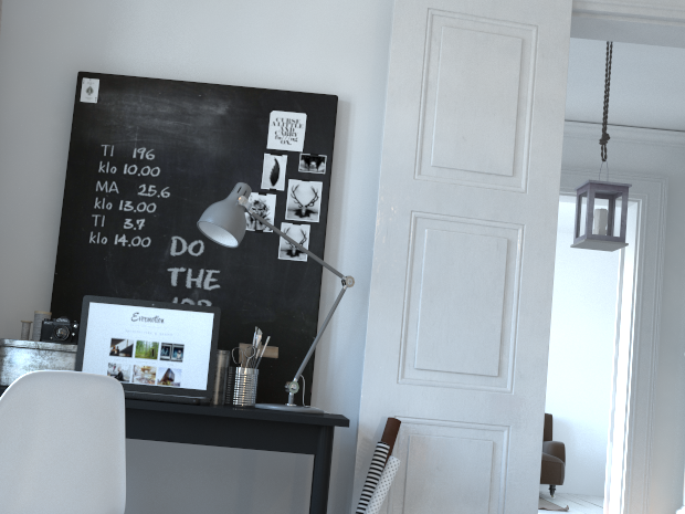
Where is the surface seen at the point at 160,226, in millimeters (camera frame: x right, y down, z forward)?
(-652, -110, 3512)

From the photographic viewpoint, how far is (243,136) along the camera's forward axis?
3.57 m

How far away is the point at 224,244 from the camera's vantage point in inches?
124

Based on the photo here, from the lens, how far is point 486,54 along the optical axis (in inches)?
141

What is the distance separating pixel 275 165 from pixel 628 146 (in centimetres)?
396

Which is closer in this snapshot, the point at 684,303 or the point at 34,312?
the point at 34,312

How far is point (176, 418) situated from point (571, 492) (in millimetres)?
8421

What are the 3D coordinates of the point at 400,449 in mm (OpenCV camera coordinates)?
(199, 661, 3343)

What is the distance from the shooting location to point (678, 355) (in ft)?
21.7

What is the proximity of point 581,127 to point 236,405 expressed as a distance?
4284 mm

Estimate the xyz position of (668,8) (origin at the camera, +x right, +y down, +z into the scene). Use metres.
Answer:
(1.21, -0.92, 3.71)

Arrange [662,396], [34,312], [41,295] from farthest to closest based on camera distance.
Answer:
[662,396]
[41,295]
[34,312]

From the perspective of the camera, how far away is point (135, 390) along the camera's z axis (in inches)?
122

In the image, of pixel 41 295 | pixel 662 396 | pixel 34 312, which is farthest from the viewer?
pixel 662 396

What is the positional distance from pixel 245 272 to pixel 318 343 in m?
0.37

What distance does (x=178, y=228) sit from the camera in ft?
11.5

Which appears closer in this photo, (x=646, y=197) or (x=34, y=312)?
(x=34, y=312)

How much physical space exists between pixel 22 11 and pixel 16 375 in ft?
4.61

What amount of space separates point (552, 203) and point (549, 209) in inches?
0.9

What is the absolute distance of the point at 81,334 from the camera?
10.2 feet

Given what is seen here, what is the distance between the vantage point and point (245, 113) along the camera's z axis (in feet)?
11.8

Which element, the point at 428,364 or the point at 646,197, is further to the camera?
the point at 646,197

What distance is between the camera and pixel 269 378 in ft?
11.3
